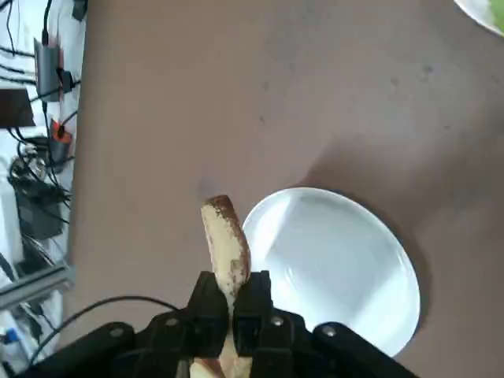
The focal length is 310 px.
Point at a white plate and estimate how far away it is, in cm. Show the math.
Position in the image: (339, 267)
Endpoints: (251, 210), (416, 323)
Size in the image = sqrt((416 - 251)^2 + (323 - 210)^2) = 200 px
Physical size ≈ 17.7 cm
Depth = focal length * physical size / size in the image = 310 * 17.7 / 200 = 27.4 cm
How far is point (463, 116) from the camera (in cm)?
20.8
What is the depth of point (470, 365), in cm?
24.6
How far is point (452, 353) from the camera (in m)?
0.25
